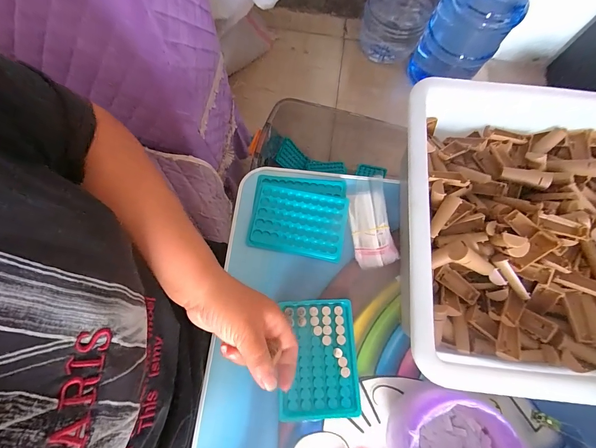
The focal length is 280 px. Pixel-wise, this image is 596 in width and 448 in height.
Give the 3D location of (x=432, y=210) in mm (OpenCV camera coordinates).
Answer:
(158, -16, 334)

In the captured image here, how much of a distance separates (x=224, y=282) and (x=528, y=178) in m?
0.37

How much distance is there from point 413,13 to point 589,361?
1105mm

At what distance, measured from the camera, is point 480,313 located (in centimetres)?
30.4

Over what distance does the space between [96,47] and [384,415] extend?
1.937 ft

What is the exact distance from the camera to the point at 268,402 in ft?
1.17

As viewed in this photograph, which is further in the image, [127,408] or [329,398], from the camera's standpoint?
[329,398]

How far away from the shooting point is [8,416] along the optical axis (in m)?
0.16

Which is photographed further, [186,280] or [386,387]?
[386,387]

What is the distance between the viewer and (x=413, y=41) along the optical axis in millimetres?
1078

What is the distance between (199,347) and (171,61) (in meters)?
0.40

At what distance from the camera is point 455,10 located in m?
0.94

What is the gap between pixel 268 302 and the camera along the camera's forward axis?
0.29m

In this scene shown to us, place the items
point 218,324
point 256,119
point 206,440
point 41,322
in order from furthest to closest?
point 256,119
point 206,440
point 218,324
point 41,322

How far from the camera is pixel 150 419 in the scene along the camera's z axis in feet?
0.81

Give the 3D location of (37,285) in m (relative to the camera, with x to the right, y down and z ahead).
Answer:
(-0.158, 0.037, 0.172)

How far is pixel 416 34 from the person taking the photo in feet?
3.45

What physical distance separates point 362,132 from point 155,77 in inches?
28.04

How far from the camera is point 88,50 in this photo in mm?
380

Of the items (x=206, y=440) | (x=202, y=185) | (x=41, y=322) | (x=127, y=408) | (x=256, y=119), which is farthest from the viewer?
(x=256, y=119)

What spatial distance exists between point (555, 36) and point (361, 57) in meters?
0.71

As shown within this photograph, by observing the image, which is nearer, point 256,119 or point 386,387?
point 386,387

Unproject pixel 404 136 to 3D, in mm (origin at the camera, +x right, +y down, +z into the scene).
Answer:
(369, -304, 985)
